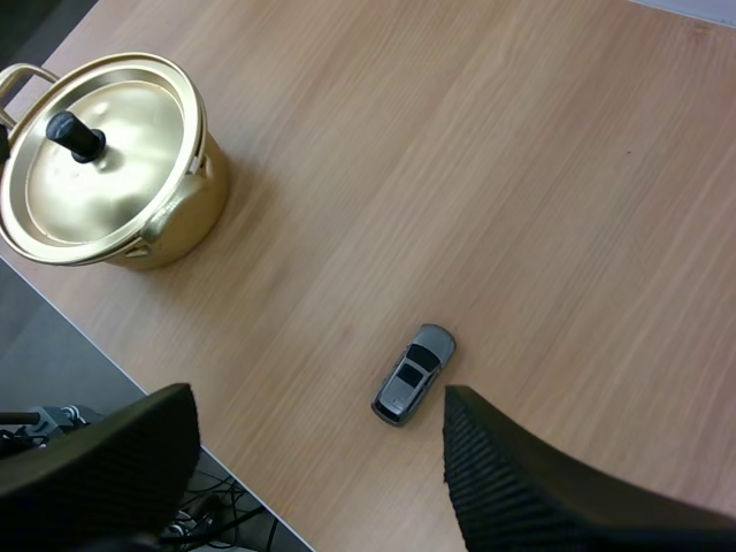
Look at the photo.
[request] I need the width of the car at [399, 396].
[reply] 0.025 metres
